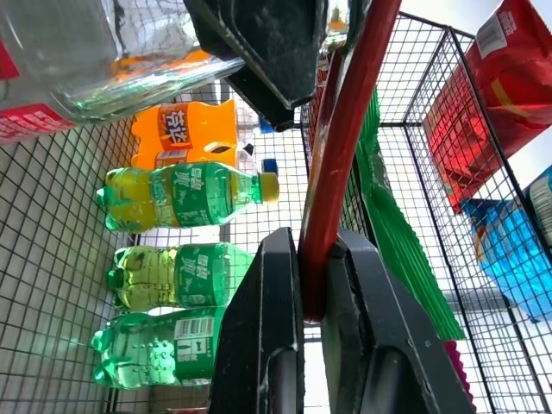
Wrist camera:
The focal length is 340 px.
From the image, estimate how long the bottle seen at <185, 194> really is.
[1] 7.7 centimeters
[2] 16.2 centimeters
[2]
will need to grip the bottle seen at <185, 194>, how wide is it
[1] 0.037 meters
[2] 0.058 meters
[2]
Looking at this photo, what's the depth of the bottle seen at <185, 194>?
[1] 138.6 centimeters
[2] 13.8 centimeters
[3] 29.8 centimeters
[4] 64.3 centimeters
[3]
